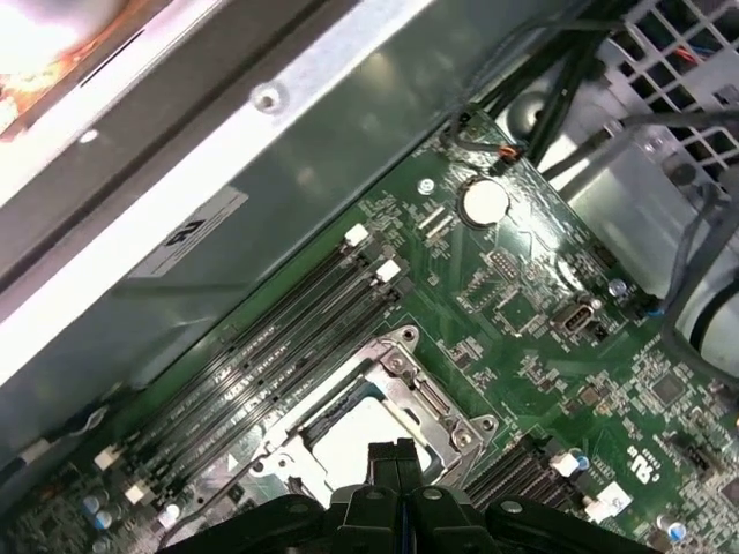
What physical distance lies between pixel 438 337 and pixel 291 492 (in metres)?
0.097

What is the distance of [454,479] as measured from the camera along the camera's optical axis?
0.210 metres

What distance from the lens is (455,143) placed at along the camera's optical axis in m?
0.213

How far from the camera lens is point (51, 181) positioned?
6.3 centimetres

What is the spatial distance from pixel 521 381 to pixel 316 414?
9.6cm

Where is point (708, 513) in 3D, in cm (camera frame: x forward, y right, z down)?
(21.3, 16.0, 10.9)

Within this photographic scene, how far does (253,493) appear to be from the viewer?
21.4 centimetres

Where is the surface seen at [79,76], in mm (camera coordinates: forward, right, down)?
(232, -148, -105)

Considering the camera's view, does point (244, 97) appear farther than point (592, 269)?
No

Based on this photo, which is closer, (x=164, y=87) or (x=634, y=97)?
(x=164, y=87)

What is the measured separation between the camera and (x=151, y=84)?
6.3 cm

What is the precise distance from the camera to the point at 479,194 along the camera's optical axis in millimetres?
208

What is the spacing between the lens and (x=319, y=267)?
210 millimetres

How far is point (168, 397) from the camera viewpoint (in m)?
0.214

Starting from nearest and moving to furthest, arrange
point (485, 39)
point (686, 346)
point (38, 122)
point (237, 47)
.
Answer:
point (237, 47) → point (485, 39) → point (686, 346) → point (38, 122)

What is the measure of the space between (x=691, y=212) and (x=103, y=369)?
0.267 meters

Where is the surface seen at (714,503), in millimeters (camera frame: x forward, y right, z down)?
(213, 163, 104)

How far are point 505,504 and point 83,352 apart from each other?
0.113m

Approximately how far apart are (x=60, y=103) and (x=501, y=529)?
27.6 centimetres

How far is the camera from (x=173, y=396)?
21.3 centimetres

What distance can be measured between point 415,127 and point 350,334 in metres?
0.094

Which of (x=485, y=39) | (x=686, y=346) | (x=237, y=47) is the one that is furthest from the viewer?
(x=686, y=346)

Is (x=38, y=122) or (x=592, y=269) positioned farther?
(x=38, y=122)
